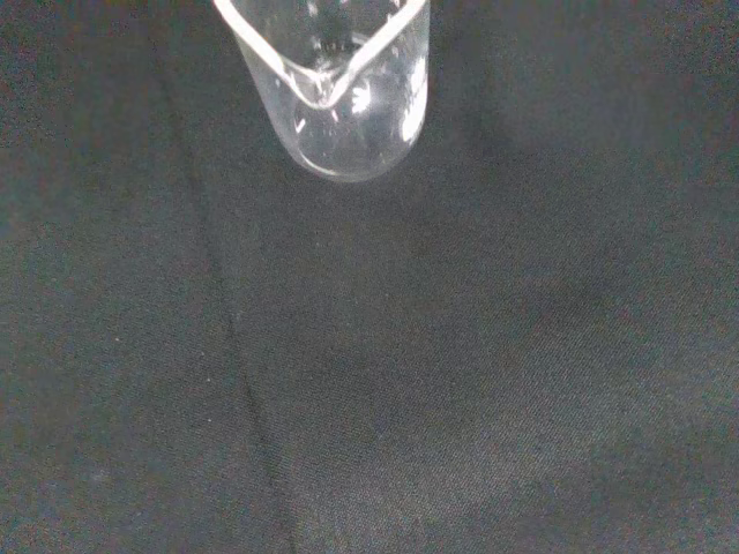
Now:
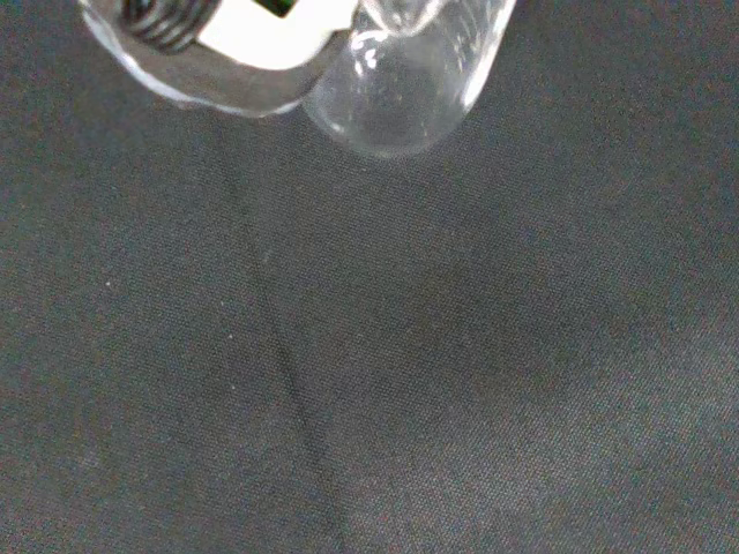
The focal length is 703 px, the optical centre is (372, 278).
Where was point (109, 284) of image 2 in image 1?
[118, 340]
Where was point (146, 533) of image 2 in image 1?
[141, 534]
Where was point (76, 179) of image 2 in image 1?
[95, 257]
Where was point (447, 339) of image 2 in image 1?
[380, 381]
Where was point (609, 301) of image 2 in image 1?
[513, 348]
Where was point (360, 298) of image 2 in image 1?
[312, 348]
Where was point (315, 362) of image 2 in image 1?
[274, 400]
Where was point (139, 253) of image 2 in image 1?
[140, 314]
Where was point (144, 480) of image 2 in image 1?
[141, 493]
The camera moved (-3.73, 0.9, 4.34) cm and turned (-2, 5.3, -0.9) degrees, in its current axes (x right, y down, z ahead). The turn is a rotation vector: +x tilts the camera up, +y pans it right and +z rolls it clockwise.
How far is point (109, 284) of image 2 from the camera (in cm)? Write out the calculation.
In image 1: (118, 340)
Lens distortion: small
With the camera's turn undone = (118, 340) rotated by (2, -5.3, 0.9) degrees = (42, 313)
Shift in x = 42 - 109 = -67 px
Pixels from centre = 42 - 372 = -330 px
Depth = (focal length * move right - pixels from centre * move ahead) / shift = (703 * (-3.73) - (-330) * 4.34) / (-67) = (-2622.19 - (-1432.2)) / (-67) = -1189.99 / (-67) = 17.8 cm
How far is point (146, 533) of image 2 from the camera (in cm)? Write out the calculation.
In image 1: (141, 534)
Lens distortion: small
With the camera's turn undone = (141, 534) rotated by (2, -5.3, 0.9) degrees = (66, 511)
Shift in x = 66 - 146 = -80 px
Pixels from centre = 66 - 372 = -306 px
Depth = (focal length * move right - pixels from centre * move ahead) / shift = (703 * (-3.73) - (-306) * 4.34) / (-80) = (-2622.19 - (-1328.04)) / (-80) = -1294.15 / (-80) = 16.2 cm
